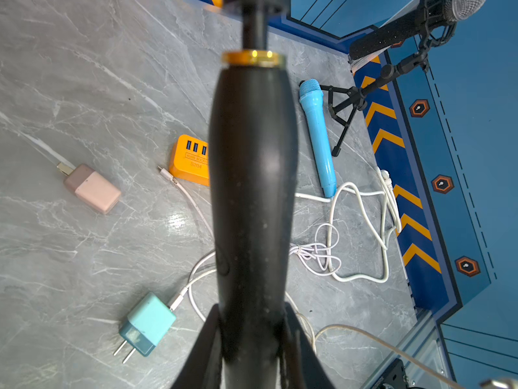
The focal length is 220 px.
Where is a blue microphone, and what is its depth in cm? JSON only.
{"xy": [317, 135], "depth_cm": 45.6}
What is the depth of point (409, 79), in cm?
59.5
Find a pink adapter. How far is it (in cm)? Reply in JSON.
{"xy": [91, 188], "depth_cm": 21.9}
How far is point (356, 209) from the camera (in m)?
0.52
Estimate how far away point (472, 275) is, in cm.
53.1
